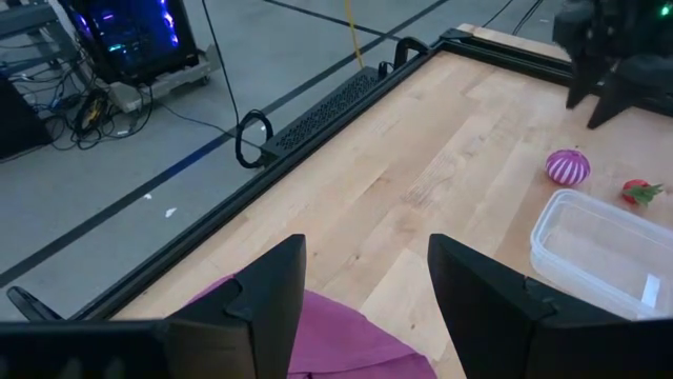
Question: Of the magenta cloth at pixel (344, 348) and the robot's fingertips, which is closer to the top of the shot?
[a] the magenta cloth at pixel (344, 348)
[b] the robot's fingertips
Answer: b

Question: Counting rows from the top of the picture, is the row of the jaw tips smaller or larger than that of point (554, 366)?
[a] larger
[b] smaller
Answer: b

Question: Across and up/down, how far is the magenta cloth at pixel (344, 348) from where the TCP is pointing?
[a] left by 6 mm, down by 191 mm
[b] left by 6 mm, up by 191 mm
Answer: a

